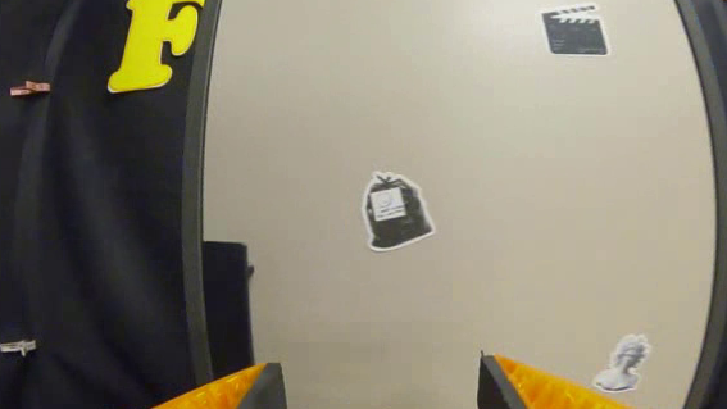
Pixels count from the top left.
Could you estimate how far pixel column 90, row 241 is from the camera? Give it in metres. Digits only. 0.65
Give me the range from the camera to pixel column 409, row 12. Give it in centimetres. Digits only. 22
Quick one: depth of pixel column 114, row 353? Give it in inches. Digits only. 26
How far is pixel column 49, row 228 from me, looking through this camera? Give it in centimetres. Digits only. 66
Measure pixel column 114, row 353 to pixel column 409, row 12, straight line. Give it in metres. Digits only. 0.81
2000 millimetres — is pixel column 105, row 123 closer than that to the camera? Yep
